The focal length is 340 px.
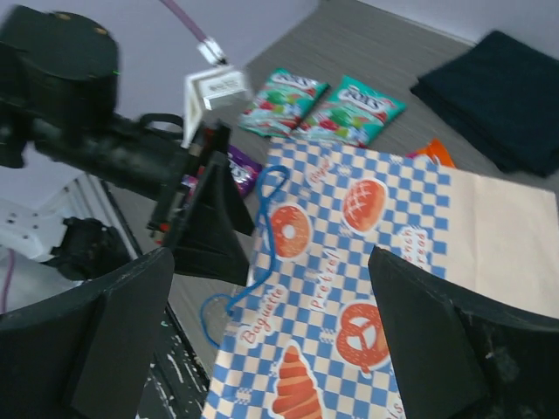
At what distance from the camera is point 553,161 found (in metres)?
0.452

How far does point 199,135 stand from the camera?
281 mm

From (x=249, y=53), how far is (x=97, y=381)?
0.848m

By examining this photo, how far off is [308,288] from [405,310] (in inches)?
7.53

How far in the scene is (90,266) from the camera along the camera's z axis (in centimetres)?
52.6

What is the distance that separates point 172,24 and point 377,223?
0.641 m

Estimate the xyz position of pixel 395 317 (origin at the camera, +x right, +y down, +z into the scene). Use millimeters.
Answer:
(42, 36, 119)

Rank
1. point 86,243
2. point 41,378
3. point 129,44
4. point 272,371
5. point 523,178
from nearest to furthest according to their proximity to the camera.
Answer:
point 41,378, point 272,371, point 523,178, point 86,243, point 129,44

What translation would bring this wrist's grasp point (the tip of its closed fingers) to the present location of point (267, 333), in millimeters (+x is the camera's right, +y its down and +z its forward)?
(-4, 82, 136)

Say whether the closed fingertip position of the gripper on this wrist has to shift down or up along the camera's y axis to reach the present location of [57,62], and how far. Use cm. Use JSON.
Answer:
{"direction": "up", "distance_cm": 10.9}

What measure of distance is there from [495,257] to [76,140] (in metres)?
0.360

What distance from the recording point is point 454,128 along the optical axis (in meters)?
0.543

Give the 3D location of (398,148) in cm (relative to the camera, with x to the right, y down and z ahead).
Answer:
(20.4, -10.7, 56.3)

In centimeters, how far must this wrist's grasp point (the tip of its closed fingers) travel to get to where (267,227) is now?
16.8

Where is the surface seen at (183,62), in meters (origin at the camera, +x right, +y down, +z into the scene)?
(-0.204, -0.339, 0.765)

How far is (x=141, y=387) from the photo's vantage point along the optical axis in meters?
0.115

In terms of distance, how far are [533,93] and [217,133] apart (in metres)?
0.480

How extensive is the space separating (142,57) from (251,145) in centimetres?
30.3

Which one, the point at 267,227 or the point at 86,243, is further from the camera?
the point at 86,243

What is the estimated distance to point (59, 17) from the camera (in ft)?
0.708

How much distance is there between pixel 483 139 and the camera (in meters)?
0.508

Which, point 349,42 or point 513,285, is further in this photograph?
point 349,42

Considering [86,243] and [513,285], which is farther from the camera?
[86,243]

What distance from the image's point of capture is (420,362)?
0.098 meters

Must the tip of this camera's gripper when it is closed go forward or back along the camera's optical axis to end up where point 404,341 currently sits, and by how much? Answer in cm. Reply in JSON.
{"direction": "back", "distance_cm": 3.9}

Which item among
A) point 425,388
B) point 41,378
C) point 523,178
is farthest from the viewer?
point 523,178

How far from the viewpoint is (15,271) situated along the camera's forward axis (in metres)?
0.727
